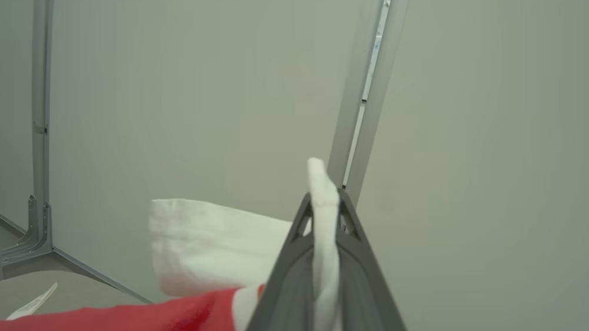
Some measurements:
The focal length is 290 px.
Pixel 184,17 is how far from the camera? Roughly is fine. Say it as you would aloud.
Seven hundred four millimetres
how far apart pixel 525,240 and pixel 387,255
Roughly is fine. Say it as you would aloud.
Two hundred thirty-four millimetres
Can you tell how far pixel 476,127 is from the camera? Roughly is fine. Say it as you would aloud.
Four hundred seventy-seven millimetres
